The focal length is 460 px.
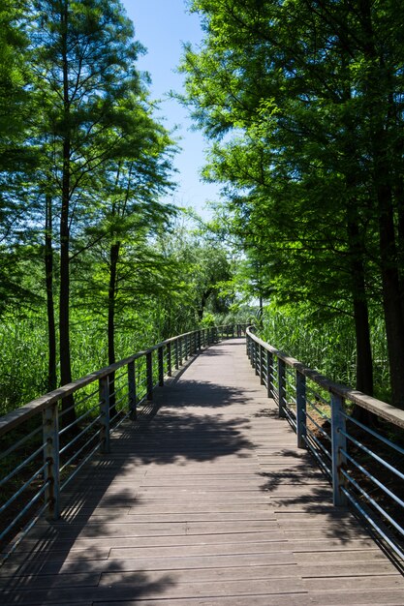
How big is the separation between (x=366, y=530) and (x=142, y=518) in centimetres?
173

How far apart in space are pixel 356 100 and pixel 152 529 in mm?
4370

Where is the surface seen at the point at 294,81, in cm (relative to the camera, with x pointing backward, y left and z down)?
(-612, -122, -294)

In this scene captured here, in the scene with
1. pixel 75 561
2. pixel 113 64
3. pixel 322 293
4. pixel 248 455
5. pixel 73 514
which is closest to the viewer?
pixel 75 561

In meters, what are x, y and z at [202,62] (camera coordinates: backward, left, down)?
(-6.96, -0.01, -3.64)

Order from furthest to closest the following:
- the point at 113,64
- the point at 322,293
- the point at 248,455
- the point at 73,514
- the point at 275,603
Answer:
the point at 113,64 → the point at 322,293 → the point at 248,455 → the point at 73,514 → the point at 275,603

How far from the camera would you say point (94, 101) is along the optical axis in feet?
27.8

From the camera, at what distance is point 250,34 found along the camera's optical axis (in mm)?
5887

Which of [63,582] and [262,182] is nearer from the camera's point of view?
[63,582]

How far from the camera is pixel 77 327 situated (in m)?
14.6

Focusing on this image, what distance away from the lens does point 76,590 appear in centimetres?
271

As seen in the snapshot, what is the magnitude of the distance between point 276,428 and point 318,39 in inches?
209

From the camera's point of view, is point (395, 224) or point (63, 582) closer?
point (63, 582)

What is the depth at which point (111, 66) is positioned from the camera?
8359mm

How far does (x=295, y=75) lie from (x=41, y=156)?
4094 mm

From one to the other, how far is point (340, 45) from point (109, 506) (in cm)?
595

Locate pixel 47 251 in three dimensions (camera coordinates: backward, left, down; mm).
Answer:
(-8500, 2843, -957)

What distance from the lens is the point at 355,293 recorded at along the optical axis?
6164 mm

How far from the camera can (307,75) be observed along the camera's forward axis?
6020mm

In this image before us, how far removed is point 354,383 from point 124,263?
19.4 feet

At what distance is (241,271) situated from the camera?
739 centimetres

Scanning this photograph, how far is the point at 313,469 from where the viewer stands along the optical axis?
4859 mm
